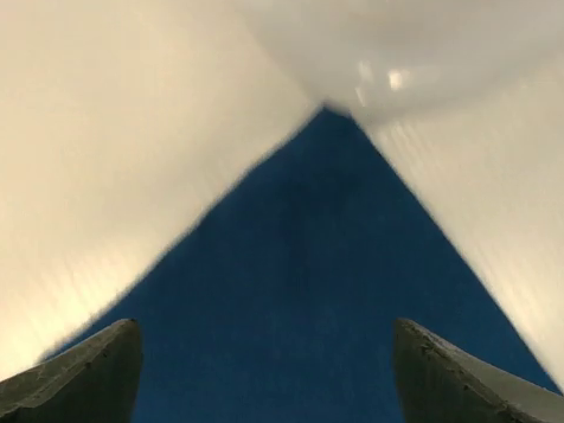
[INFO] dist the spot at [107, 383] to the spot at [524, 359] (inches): 7.1
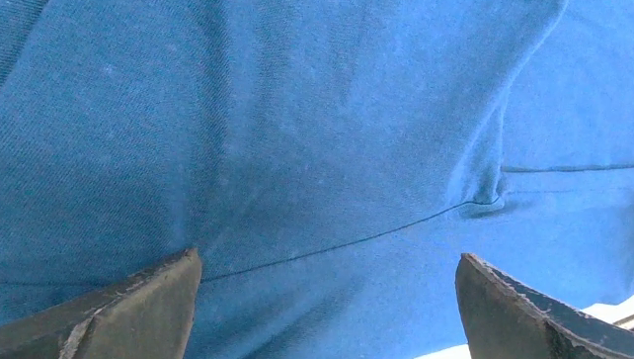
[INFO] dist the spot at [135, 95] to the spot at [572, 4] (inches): 8.3
